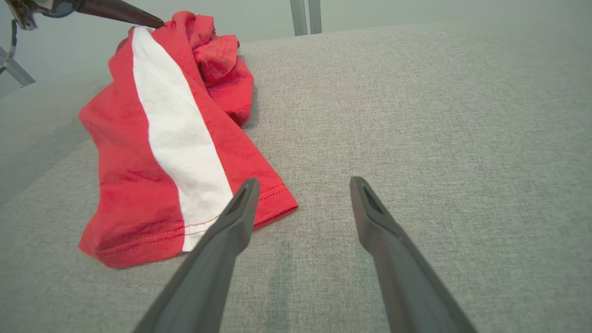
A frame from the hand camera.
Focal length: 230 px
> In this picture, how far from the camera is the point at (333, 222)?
15.1 cm or so.
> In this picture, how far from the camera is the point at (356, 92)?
22.8 cm or so.
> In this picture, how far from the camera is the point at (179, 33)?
20.4 cm or so.
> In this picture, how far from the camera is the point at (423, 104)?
20.6 cm or so.
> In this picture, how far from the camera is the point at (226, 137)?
16.6 cm or so.
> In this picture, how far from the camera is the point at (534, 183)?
15.0 cm or so.
